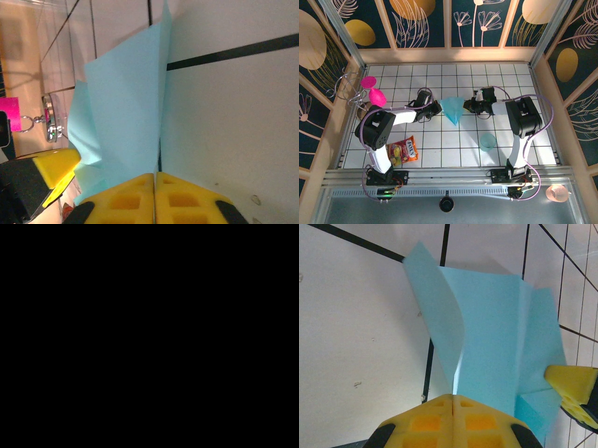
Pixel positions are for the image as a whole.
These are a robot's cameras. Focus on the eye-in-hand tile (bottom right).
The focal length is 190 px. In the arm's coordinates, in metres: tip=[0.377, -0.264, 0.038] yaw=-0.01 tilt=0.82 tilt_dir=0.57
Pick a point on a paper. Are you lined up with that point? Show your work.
Paper: pixel (486, 340)
Spot straight below the gripper: (420, 390)
Error right in the picture ≈ 0.054 m
Error up in the picture ≈ 0.029 m
Picture right, in the arm's axes = (cos(yaw), sin(yaw)) = (cos(-0.01), sin(-0.01)) = (1.000, -0.010)
Picture up, in the arm's axes = (-sin(yaw), cos(yaw)) = (0.010, 1.000)
Move = error right × picture right + error up × picture up = 0.054 × (1.000, -0.010) + 0.029 × (0.010, 1.000) = (0.054, 0.028) m
Goal = tip + move = (0.377, -0.264) + (0.054, 0.028) = (0.431, -0.236) m
Distance to move = √(0.054² + 0.028²) = 0.061 m
Lined up (within 0.02 m)? 0.061 ≥ 0.02, so no
